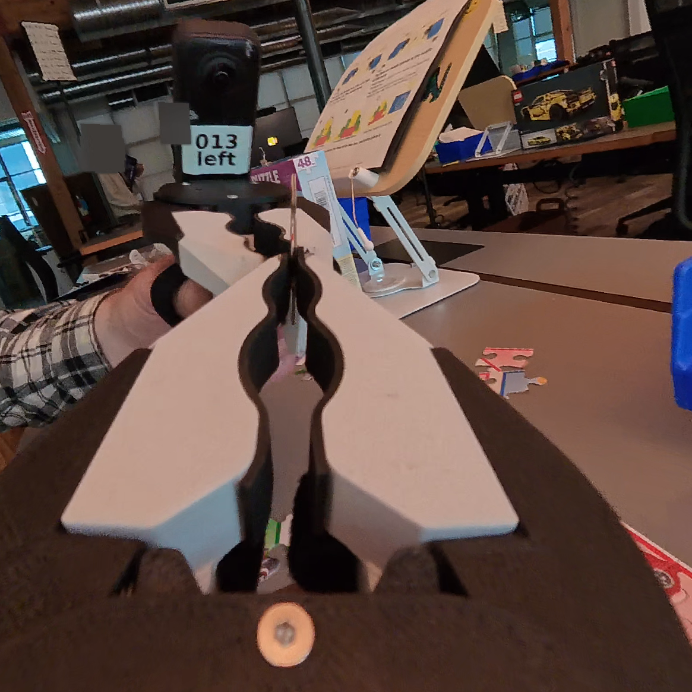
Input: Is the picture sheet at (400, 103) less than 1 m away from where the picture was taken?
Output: Yes
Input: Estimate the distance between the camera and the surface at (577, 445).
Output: About 0.321 m
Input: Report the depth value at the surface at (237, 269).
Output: About 0.168 m
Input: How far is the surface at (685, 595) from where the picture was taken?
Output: About 0.226 m
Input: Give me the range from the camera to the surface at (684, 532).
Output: About 0.253 m
